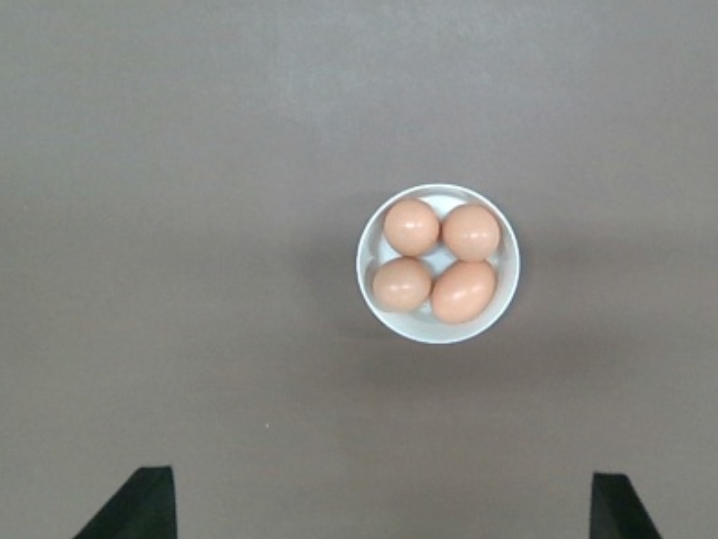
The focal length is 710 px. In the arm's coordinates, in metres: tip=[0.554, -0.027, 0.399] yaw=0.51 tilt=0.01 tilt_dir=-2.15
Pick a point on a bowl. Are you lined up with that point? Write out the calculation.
Bowl: pixel (435, 264)
Spot straight below the gripper: (421, 253)
Error right in the picture ≈ 0.010 m
Error up in the picture ≈ -0.011 m
Picture right, in the arm's axes = (cos(yaw), sin(yaw)) = (cos(0.51), sin(0.51)) = (0.873, 0.488)
Picture up, in the arm's axes = (-sin(yaw), cos(yaw)) = (-0.488, 0.873)
Move = error right × picture right + error up × picture up = 0.010 × (0.873, 0.488) + (-0.011) × (-0.488, 0.873) = (0.014, -0.005) m
New position = tip + move = (0.554, -0.027) + (0.014, -0.005) = (0.568, -0.032) m
Distance to move = √(0.014² + (-0.005)²) = 0.015 m
Lined up (within 0.02 m)? 0.015 < 0.02, so yes
